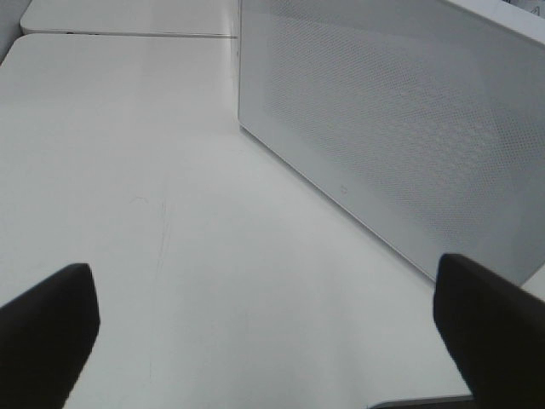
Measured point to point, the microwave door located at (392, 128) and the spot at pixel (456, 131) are 57 millimetres apart.
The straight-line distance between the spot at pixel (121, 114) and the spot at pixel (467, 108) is 425 millimetres.
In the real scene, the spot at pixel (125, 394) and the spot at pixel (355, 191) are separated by 273 millimetres, point to point.
